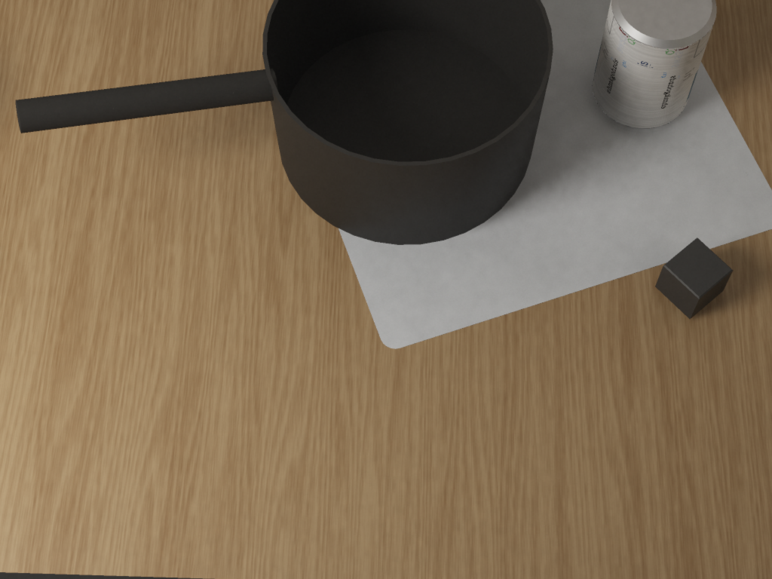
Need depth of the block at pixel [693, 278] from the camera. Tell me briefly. Close to 0.968m.
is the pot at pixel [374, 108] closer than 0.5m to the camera no
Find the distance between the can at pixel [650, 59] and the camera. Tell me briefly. It's roughly 0.981m from the lens.
